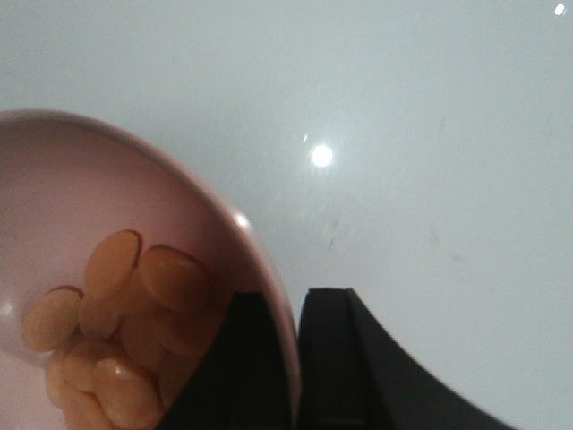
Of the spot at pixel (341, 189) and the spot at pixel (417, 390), the spot at pixel (341, 189) is lower.
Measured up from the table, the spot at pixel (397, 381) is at 9 in.
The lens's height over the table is 12 in.
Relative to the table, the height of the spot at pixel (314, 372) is 8 in.
